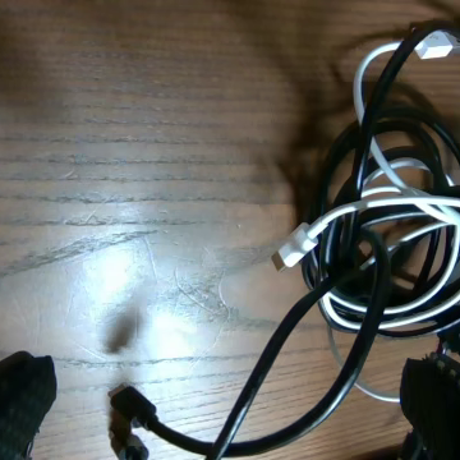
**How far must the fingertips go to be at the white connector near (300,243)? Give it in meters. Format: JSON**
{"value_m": 0.094}

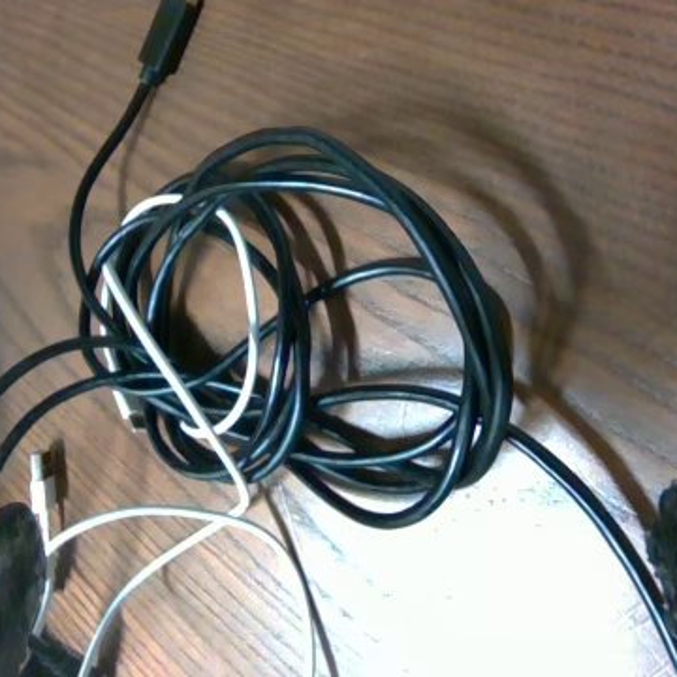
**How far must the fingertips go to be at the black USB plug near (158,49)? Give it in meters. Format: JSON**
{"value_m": 0.199}

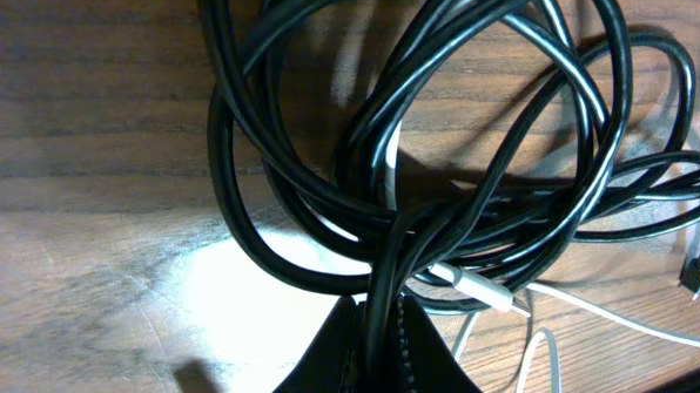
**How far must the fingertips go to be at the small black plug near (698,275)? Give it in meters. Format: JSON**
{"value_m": 0.198}

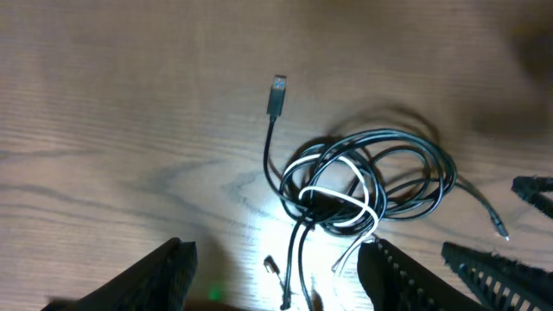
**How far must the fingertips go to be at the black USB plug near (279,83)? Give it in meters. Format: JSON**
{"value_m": 0.226}

